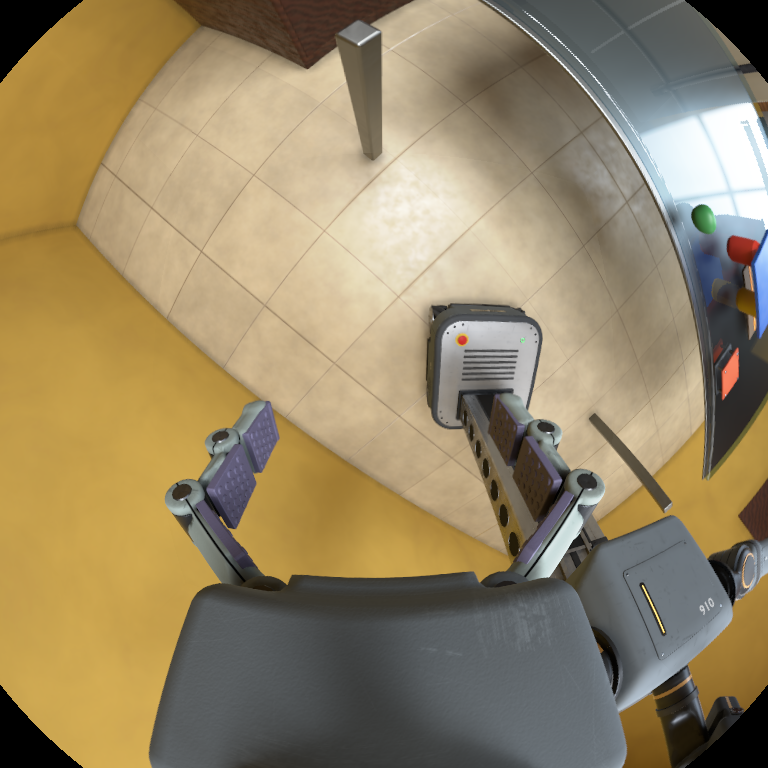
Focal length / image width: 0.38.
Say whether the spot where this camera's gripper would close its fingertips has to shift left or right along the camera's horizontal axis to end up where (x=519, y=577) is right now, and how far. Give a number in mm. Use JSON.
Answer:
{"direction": "right", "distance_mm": 32}

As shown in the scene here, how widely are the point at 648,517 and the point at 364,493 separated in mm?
2389

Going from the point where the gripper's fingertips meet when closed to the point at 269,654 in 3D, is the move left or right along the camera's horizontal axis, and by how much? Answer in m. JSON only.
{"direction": "left", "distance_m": 0.017}

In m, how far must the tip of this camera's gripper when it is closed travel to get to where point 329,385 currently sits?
1.211

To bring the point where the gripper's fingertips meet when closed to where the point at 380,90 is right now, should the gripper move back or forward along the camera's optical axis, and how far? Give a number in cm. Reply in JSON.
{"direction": "forward", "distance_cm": 26.5}

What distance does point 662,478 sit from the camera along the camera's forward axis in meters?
1.648

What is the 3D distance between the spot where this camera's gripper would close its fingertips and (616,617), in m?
0.380

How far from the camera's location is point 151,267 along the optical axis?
40.49 inches

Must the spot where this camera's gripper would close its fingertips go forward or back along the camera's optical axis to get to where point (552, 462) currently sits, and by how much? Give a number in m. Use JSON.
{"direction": "back", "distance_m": 0.049}

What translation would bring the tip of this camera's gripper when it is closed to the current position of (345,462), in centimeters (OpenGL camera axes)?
(-20.4, -40.2, -137.8)

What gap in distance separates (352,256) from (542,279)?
31.95 inches

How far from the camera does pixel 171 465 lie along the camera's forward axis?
769mm

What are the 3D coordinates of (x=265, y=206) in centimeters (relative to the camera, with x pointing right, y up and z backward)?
(-47.2, 70.7, -95.7)

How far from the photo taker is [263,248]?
1.038 meters

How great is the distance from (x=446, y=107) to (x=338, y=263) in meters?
0.803

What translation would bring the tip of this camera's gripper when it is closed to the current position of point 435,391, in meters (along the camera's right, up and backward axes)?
(0.188, -0.012, -0.921)

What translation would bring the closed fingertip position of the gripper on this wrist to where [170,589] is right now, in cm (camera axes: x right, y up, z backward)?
(-56.9, -53.2, -35.9)

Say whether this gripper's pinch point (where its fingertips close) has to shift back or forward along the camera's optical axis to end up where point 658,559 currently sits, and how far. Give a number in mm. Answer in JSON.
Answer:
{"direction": "forward", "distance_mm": 86}

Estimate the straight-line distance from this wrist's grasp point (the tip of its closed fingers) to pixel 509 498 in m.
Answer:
0.603

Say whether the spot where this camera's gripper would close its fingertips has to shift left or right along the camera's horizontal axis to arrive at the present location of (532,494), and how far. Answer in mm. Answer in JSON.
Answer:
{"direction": "right", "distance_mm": 55}
